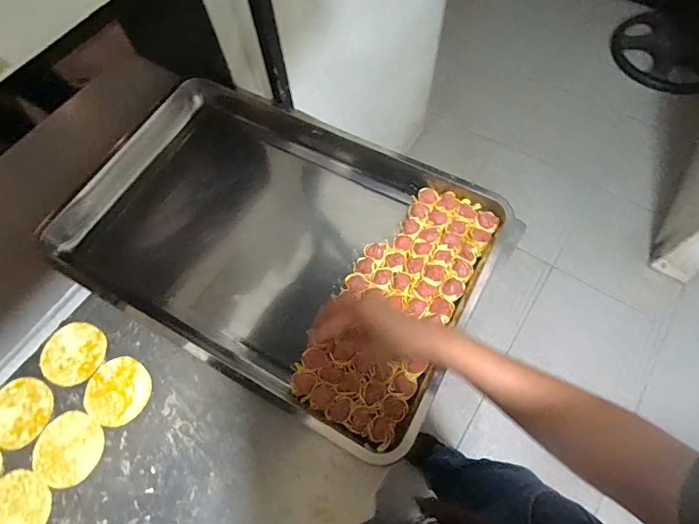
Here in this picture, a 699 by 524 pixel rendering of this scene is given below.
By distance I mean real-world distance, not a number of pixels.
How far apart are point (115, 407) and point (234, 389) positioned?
15.7 cm

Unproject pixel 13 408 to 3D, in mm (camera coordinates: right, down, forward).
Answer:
(-439, 191, 535)

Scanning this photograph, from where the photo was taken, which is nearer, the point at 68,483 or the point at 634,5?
the point at 68,483

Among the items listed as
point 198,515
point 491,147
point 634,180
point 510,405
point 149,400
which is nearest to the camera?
point 510,405

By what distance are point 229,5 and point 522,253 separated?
1229 mm

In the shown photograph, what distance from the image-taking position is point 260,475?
494 mm

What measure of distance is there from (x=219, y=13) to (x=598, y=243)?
61.10 inches

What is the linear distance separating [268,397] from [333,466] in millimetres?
117

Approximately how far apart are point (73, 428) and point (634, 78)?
2238 millimetres

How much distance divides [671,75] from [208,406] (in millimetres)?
2814

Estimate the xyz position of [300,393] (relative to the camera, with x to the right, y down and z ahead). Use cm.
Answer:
(-6.0, 16.2, 50.3)

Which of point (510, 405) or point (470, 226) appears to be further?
point (470, 226)

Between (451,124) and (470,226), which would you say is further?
(451,124)

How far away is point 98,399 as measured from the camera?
21.11 inches

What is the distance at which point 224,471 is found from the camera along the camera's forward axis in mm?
497

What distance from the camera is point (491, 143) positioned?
70.29 inches

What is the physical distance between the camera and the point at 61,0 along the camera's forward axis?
0.454m

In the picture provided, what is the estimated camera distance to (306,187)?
114.3 centimetres

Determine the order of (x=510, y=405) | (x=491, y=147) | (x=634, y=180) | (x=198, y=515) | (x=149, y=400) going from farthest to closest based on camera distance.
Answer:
(x=491, y=147), (x=634, y=180), (x=149, y=400), (x=198, y=515), (x=510, y=405)

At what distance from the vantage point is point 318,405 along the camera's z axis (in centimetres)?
49.4

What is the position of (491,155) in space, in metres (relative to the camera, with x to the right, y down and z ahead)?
(0.625, -0.467, 1.798)

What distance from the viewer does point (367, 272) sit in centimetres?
56.0

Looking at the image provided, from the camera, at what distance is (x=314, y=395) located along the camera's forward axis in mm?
498
